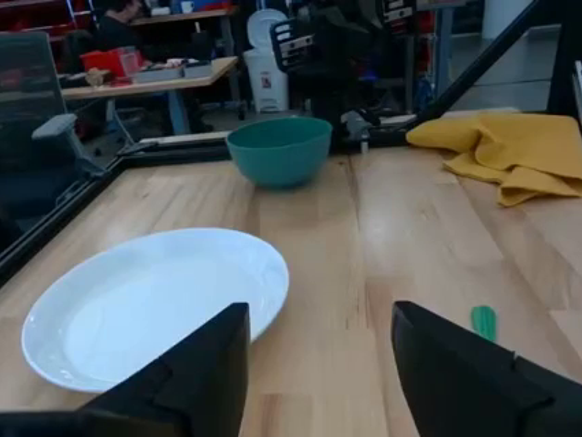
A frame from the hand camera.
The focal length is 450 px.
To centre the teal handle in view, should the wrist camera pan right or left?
Right

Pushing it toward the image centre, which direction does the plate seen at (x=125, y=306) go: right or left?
Right

